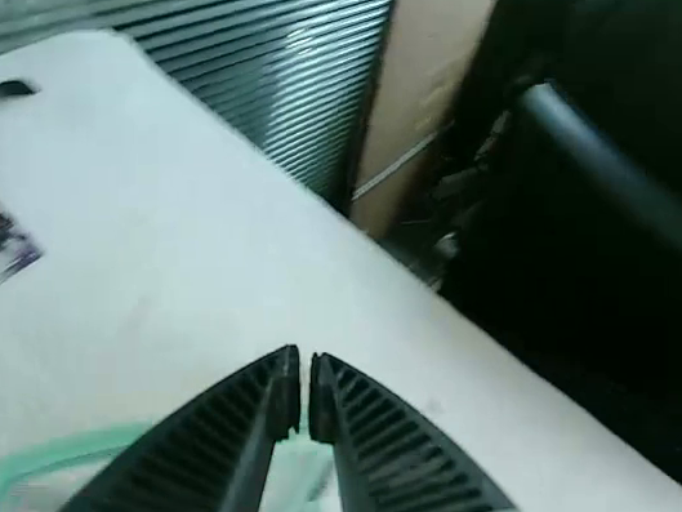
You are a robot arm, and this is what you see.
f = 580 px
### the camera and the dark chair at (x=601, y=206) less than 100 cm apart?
yep

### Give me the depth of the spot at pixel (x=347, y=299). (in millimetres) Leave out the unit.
536

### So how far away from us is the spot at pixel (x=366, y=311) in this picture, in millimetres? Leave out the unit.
532

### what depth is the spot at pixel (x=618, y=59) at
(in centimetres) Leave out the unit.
53.6

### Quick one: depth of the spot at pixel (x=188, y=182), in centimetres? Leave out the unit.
58.3

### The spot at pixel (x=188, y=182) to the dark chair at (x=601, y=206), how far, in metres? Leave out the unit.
0.379

